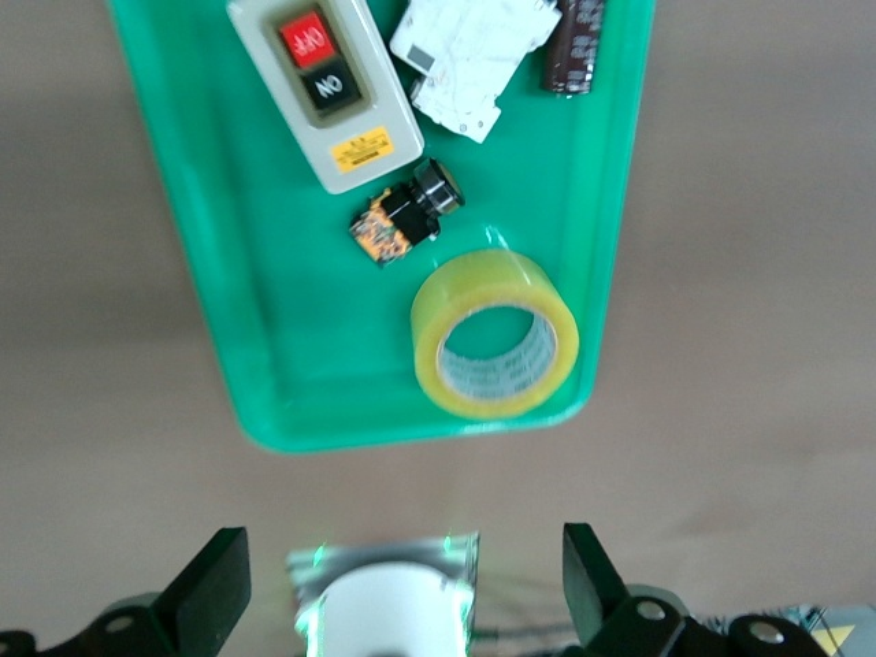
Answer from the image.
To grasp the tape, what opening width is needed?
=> about 10.6cm
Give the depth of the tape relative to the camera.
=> about 38.6cm
